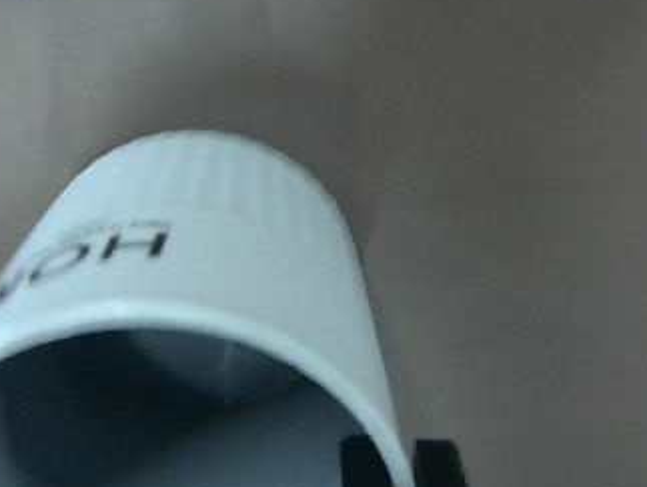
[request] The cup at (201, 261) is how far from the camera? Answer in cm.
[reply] 14.1 centimetres
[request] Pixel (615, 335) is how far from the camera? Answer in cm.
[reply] 24.4 centimetres
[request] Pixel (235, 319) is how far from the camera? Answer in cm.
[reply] 13.0 centimetres
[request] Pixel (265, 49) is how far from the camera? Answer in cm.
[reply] 20.8 centimetres
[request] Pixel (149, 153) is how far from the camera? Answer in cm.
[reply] 19.8 centimetres
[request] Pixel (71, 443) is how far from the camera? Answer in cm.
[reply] 20.4 centimetres
